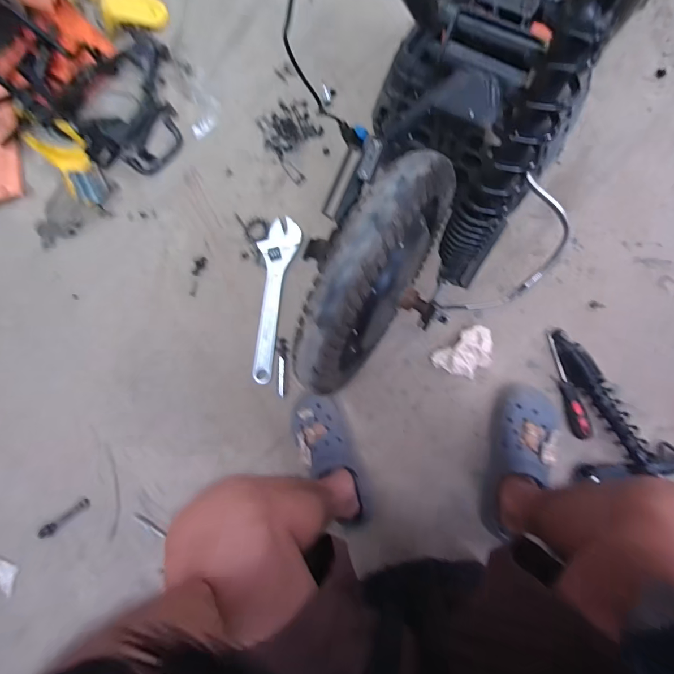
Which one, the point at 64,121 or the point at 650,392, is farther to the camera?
the point at 64,121

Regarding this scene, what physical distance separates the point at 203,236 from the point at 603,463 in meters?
0.911

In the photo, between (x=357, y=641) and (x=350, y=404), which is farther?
(x=350, y=404)

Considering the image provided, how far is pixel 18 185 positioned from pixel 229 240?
1.930 feet

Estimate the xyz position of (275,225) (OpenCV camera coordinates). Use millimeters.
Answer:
(-130, -242, 798)

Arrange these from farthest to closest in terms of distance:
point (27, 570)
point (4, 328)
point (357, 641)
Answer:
point (4, 328)
point (27, 570)
point (357, 641)

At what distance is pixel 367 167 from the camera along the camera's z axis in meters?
0.512

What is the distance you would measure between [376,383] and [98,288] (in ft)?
2.241

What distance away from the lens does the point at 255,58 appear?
2.865 ft

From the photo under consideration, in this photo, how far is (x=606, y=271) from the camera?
2.160 ft

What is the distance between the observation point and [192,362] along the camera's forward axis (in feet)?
2.699

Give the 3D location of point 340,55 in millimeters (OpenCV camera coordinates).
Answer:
(9, -666, 845)

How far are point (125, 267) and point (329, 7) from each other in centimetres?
77.4

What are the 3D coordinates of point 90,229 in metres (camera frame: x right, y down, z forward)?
(-0.582, -0.259, 0.906)

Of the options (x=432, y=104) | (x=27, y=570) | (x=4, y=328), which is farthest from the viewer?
(x=4, y=328)

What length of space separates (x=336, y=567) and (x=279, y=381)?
1.305 ft

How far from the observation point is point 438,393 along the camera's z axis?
717mm

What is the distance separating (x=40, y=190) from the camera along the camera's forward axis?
95.4 centimetres

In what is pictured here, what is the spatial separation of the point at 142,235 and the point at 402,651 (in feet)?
2.991

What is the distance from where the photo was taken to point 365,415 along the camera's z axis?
731mm

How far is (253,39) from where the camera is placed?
0.876 metres

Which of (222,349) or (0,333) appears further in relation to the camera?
(0,333)

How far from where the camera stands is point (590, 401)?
0.628m
